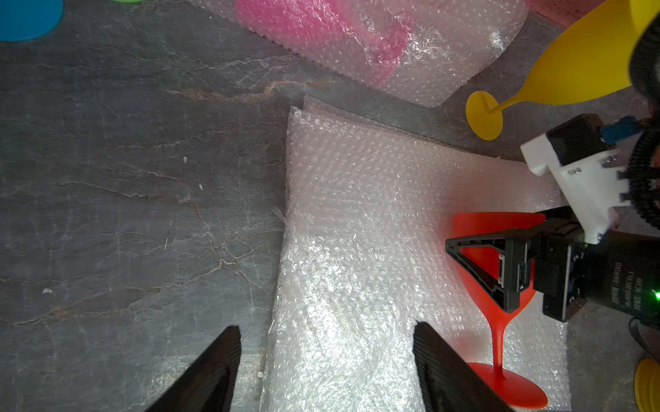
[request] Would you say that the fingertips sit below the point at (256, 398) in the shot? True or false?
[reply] False.
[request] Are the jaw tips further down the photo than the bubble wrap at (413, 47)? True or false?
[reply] True.
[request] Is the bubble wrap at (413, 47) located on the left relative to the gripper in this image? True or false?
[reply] False.
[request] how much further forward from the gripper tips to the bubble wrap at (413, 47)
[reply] To be level with the bubble wrap at (413, 47), the gripper must still advance 21.0 centimeters.
